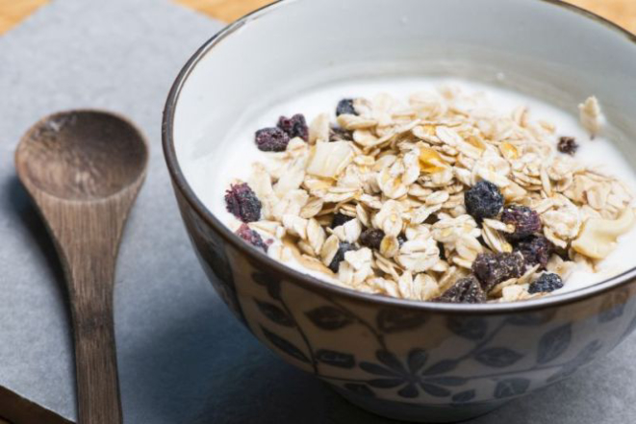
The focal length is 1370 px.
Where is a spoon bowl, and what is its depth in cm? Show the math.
Position in the image: (82, 155)
Opposite edges: (16, 157), (146, 153)
Span in the image = sqrt((146 - 16)^2 + (157 - 153)^2) = 130 px
Real span ≈ 3.9 cm
Distance = focal length * real span / span in the image = 1370 * 3.9 / 130 = 41.1 cm
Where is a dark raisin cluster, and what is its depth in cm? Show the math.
Position in the image: (282, 134)
Opposite edges: (256, 145), (306, 122)
Span in the image = sqrt((306 - 256)^2 + (145 - 122)^2) = 55 px
Real span ≈ 1.4 cm
Distance = focal length * real span / span in the image = 1370 * 1.4 / 55 = 34.9 cm
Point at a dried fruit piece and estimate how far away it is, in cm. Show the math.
Position in the image: (464, 291)
Opposite edges: (435, 299), (482, 288)
Span in the image = sqrt((482 - 435)^2 + (299 - 288)^2) = 48 px
Real span ≈ 1.1 cm
Distance = focal length * real span / span in the image = 1370 * 1.1 / 48 = 31.4 cm
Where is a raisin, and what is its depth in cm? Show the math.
Position in the image: (496, 267)
Opposite edges: (473, 272), (522, 262)
Span in the image = sqrt((522 - 473)^2 + (272 - 262)^2) = 50 px
Real span ≈ 1.1 cm
Distance = focal length * real span / span in the image = 1370 * 1.1 / 50 = 30.1 cm
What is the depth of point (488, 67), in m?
0.381
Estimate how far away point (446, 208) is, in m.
0.325
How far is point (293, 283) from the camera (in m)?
0.281
